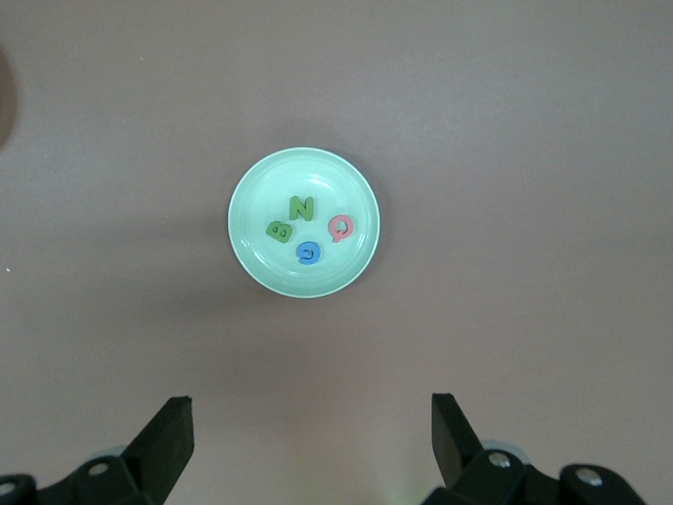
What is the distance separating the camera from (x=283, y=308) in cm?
58.3

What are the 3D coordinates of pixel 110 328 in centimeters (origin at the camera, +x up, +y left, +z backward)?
(-10.9, 33.4, -59.1)

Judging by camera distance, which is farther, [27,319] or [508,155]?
[27,319]

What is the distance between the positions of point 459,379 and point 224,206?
421 millimetres

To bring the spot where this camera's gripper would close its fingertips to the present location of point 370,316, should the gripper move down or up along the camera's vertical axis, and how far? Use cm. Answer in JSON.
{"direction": "down", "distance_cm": 2.9}

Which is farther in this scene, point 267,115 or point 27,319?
point 27,319

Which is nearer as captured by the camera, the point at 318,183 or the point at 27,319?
the point at 318,183

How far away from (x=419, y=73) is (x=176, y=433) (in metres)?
0.501

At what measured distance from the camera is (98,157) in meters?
0.537

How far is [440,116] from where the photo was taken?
524 mm

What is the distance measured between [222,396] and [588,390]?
1.813 feet

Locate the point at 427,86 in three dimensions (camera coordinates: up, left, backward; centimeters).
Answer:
(21.3, -11.3, -51.6)

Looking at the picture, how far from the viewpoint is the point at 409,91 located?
0.518 metres

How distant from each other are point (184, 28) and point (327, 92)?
193 millimetres

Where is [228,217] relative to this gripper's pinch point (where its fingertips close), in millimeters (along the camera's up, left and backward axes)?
(108, 132, -363)

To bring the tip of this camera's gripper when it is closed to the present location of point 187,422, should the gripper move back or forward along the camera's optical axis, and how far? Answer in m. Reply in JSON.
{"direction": "back", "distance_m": 0.020}

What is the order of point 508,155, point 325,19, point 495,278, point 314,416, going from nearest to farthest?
point 325,19, point 508,155, point 495,278, point 314,416

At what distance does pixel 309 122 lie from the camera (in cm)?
52.7

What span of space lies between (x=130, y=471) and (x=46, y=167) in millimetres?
574

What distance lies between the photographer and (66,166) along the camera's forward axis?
0.540 meters

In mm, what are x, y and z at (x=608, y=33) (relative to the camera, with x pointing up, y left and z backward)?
(274, -335, -501)

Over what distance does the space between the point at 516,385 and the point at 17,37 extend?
0.823 m

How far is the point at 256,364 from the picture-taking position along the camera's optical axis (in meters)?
0.602

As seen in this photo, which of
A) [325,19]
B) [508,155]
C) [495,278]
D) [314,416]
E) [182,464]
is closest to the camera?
[182,464]

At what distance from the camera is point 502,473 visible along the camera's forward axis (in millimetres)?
98

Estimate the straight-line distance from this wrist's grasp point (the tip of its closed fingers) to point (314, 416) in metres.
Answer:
0.494

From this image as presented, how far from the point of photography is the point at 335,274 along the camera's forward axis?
1.833 feet
